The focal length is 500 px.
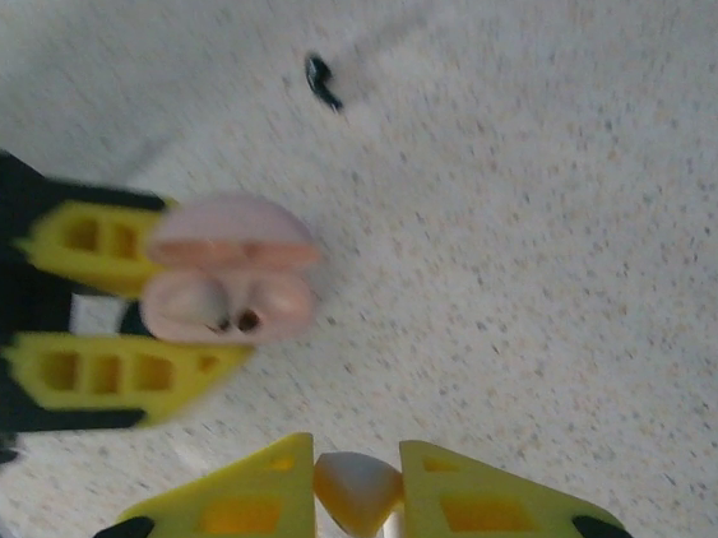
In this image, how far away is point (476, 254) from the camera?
0.780 feet

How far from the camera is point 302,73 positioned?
278mm

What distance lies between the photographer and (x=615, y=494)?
0.205 meters

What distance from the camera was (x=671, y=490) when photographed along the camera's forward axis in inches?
7.92

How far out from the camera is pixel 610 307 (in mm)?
221

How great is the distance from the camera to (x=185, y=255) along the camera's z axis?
0.131 metres

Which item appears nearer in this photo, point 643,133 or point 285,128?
point 643,133

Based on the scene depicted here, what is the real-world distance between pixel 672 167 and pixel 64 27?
365mm

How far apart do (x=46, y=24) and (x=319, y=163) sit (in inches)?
8.72

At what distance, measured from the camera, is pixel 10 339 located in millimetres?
127

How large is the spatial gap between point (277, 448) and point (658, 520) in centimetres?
19.1

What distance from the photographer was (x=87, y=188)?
140mm

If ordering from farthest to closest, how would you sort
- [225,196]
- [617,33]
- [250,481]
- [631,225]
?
[617,33] → [631,225] → [225,196] → [250,481]

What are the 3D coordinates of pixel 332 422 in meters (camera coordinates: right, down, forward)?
(-0.013, 0.072, 0.234)

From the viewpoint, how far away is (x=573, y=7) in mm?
255

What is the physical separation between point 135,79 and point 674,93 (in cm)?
29.2

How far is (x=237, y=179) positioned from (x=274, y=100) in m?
0.049

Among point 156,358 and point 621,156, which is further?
point 621,156

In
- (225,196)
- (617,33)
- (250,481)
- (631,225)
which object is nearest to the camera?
(250,481)

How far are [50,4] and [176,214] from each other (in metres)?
0.304

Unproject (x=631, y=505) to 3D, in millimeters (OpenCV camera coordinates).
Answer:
(112, 97, 203)

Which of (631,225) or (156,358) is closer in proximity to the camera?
(156,358)

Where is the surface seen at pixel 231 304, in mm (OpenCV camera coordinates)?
(-35, 10, 137)
